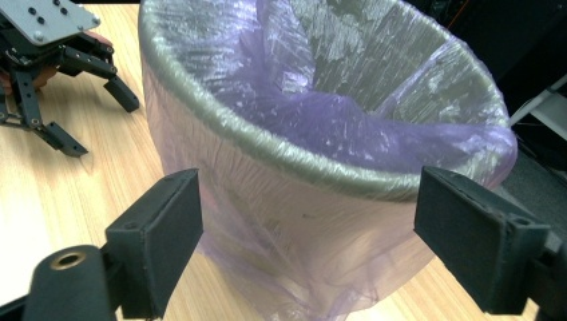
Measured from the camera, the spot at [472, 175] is 13 cm away.
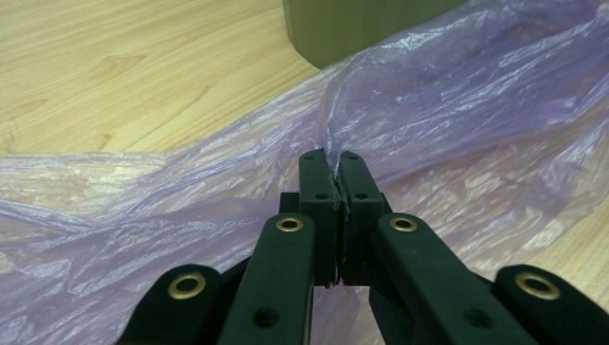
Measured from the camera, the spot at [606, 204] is 14 cm away.
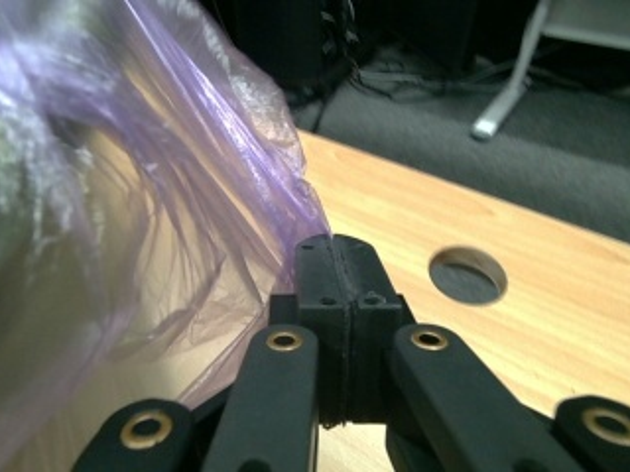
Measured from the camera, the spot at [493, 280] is 29 cm away.
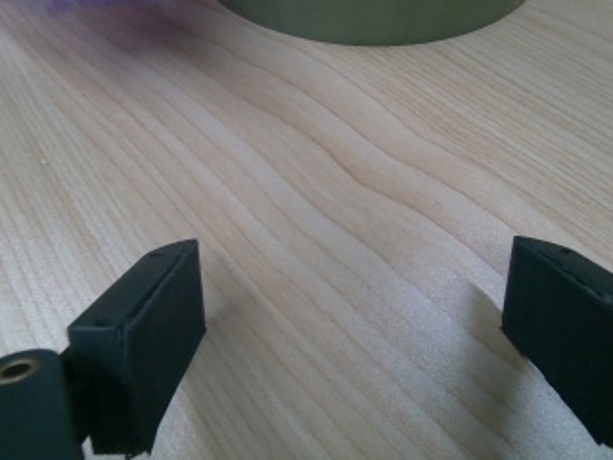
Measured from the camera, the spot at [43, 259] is 11 cm away.
